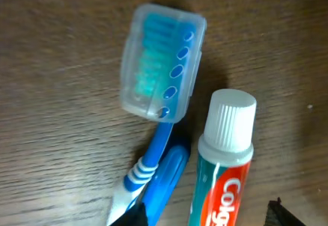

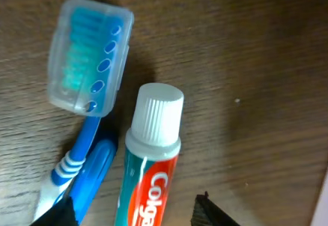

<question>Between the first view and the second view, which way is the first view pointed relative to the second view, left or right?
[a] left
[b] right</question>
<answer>[a]</answer>
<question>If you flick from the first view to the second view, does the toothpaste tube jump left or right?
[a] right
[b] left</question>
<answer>[b]</answer>
